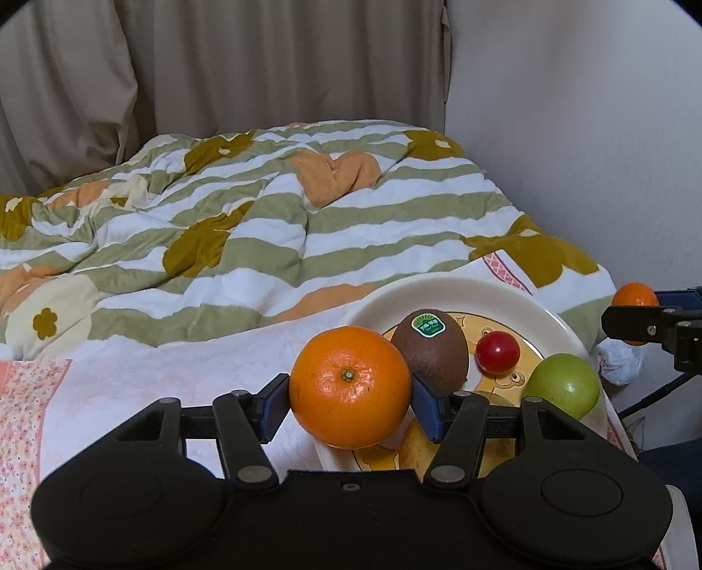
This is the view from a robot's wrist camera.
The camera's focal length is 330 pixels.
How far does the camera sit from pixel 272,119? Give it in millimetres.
1068 millimetres, roughly.
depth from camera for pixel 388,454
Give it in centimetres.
It's about 18.5 centimetres away.
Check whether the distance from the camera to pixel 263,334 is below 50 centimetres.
yes
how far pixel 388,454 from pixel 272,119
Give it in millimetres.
Around 1234 millimetres.
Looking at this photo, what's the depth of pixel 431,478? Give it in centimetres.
Close to 6.1 centimetres.
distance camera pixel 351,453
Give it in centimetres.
Pixel 351,453 sits about 18.1 centimetres away.
